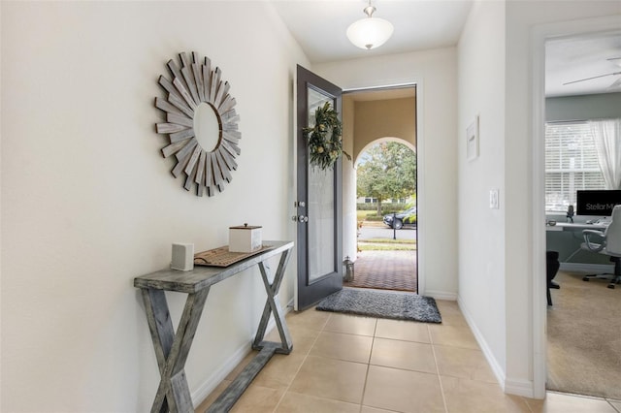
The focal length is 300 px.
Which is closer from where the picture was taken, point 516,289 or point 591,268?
point 516,289

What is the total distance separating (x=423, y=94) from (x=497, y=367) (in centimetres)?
264

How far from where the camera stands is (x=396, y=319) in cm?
271

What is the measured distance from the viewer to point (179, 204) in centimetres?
148

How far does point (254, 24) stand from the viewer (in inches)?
88.9

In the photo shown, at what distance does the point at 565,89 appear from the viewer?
426cm

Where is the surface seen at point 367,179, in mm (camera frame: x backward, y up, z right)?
(-10883, 969, 2061)

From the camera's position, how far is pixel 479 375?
1.85m

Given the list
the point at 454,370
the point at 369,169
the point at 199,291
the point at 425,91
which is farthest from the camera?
the point at 369,169

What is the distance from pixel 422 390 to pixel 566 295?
2.86 m

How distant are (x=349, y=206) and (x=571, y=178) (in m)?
3.41

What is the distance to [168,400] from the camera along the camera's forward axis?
1.20 meters

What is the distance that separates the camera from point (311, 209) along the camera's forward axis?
10.2 ft

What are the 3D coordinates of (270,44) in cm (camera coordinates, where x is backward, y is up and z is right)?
(-253, 137, -34)

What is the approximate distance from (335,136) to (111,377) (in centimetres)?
269

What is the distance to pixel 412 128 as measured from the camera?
581 centimetres

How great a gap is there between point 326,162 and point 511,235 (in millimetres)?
1822

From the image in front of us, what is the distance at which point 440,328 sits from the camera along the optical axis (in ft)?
8.32

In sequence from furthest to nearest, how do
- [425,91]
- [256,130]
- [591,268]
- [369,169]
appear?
[369,169]
[591,268]
[425,91]
[256,130]

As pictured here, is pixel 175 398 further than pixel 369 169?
No

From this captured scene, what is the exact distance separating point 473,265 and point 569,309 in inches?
56.4

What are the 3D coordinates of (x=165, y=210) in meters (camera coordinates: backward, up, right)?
(-1.40, -0.02, -0.68)
